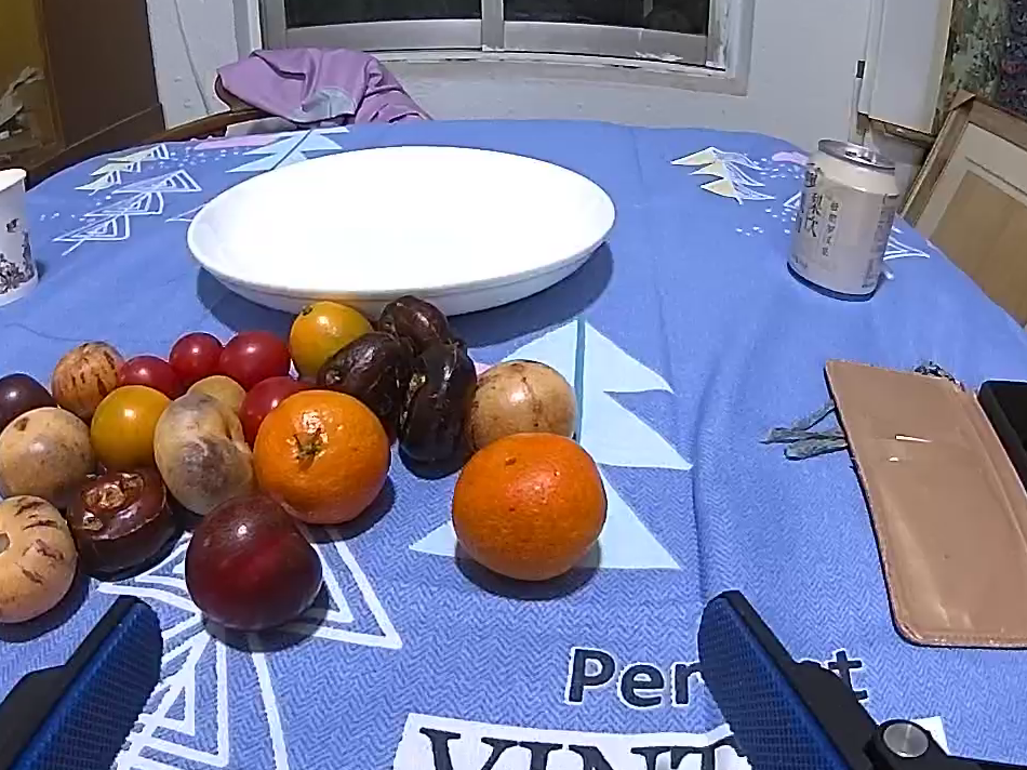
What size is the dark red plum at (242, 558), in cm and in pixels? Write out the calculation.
Physical size ~ 3.8 cm
Edge pixels: (211, 511), (285, 622)
Size in the image = sqrt((285 - 211)**2 + (622 - 511)**2) = 133 px
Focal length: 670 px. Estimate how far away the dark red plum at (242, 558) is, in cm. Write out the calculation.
Depth = focal length * physical size / size in the image = 670 * 3.8 / 133 = 19.1 cm
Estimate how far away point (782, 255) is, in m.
0.406
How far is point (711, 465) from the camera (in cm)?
24.3
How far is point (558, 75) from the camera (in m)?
1.315
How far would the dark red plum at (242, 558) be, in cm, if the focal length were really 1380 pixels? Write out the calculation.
Depth = focal length * physical size / size in the image = 1380 * 3.8 / 133 = 39.4 cm
